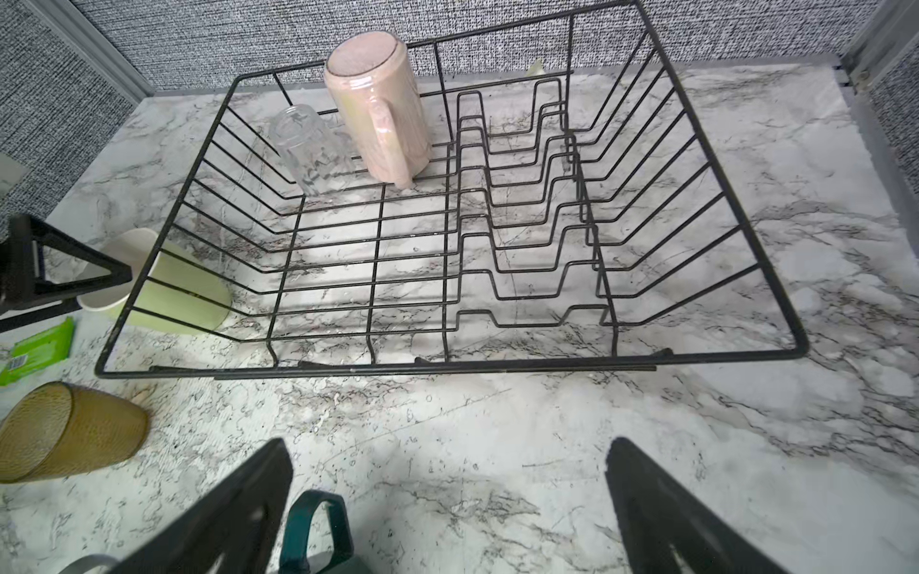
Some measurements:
Would you mind estimating how wide the pink mug at (x=371, y=84) is? Report lengths in millimeters. Tell me briefly. About 79 mm across.
Looking at this photo, what's the depth of the pale green mug at (x=129, y=248)? Report lengths in millimeters. Answer in a sentence. It's 322 mm away.
Depth estimate for the amber tumbler, please. Report lengths in millimeters. Tell me briefly. Roughly 265 mm.
